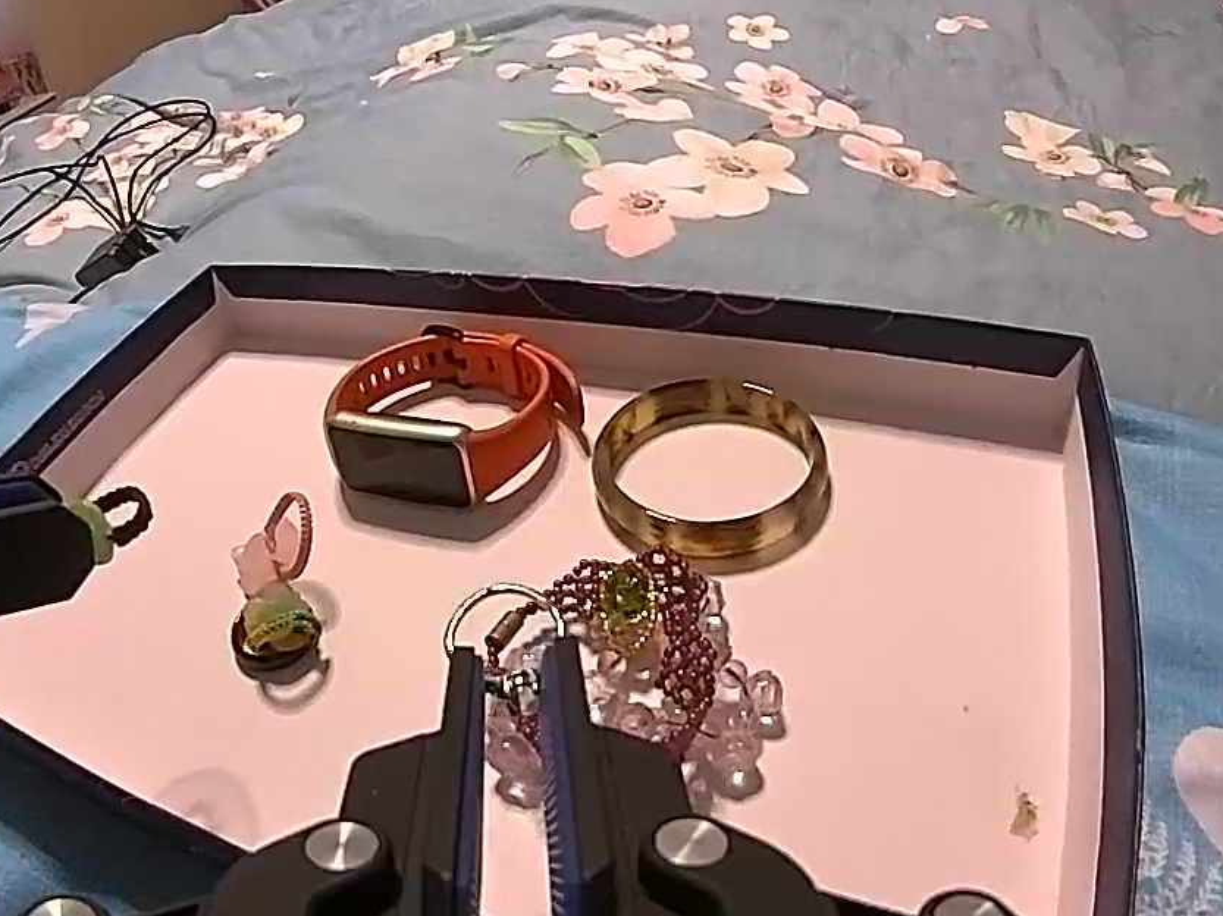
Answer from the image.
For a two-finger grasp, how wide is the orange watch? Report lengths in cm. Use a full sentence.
The orange watch is approximately 7.0cm in width.
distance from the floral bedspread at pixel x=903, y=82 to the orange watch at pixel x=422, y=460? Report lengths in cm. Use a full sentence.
The vector from the floral bedspread at pixel x=903, y=82 to the orange watch at pixel x=422, y=460 has a length of 68.7cm.
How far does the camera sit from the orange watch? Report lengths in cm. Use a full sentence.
In camera coordinates, the orange watch has a depth of 23.5cm.
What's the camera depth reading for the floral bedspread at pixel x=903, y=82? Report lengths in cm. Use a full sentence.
The estimated depth of the floral bedspread at pixel x=903, y=82 from the camera is 70.2cm.
